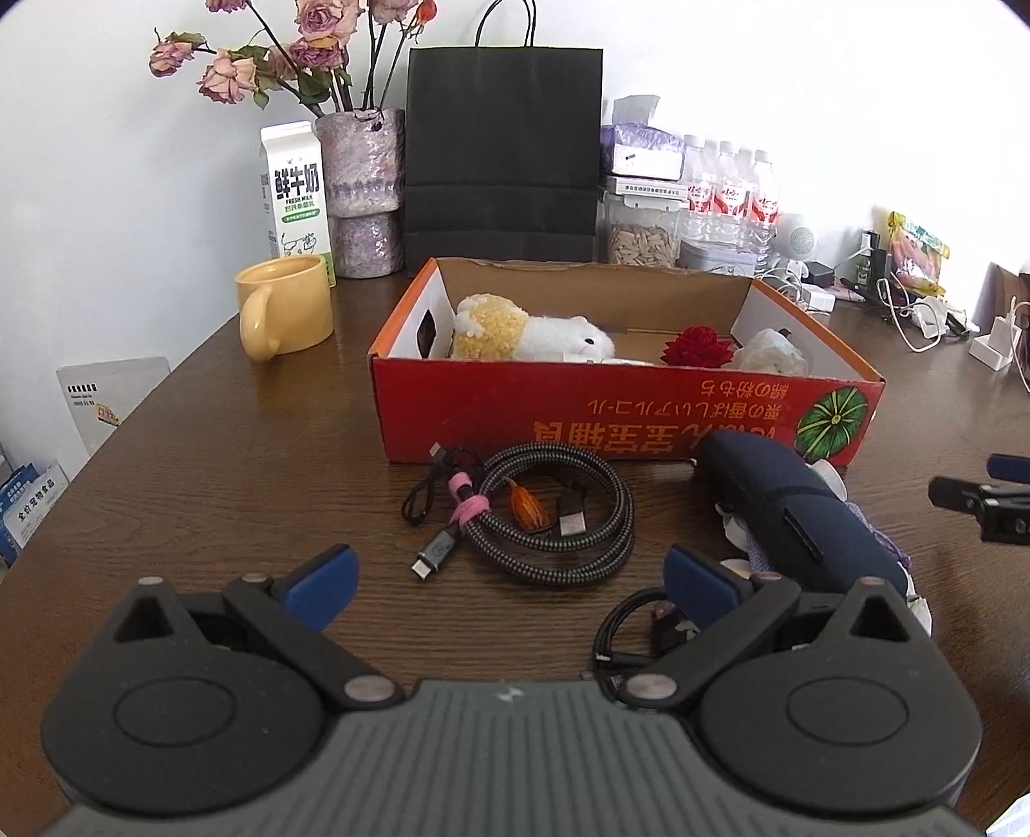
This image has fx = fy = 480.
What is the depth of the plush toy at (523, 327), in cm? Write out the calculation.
Physical span ≈ 10.8 cm
Edge pixels: (455, 326), (598, 329)
Span in the image = √((598 - 455)² + (329 - 326)²) = 143 px
Distance = focal length · physical span / span in the image = 480 · 10.8 / 143 = 36.3 cm
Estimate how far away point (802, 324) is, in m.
0.351
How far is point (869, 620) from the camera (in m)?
0.071
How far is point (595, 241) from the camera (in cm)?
63.7
